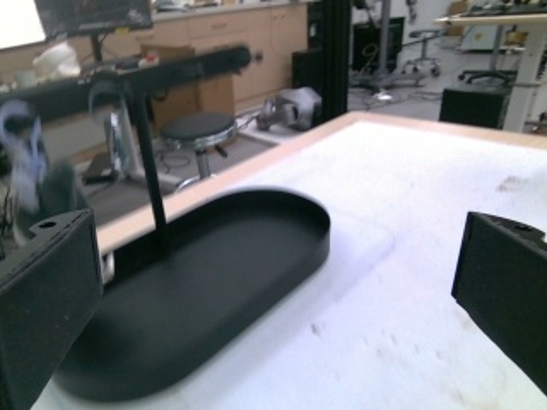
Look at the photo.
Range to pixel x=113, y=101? Approximately 27.8 cm.
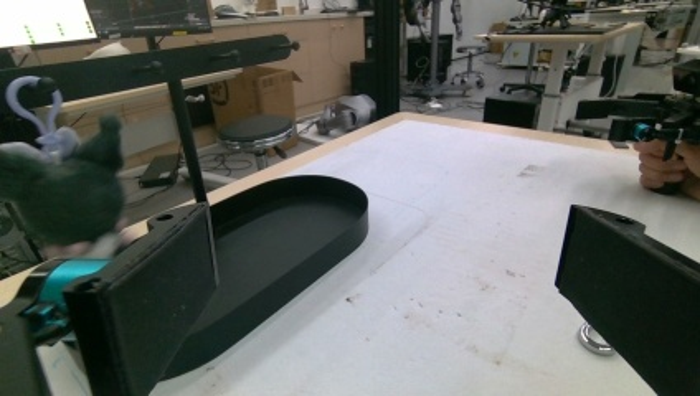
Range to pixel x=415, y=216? Approximately 41.0 cm.
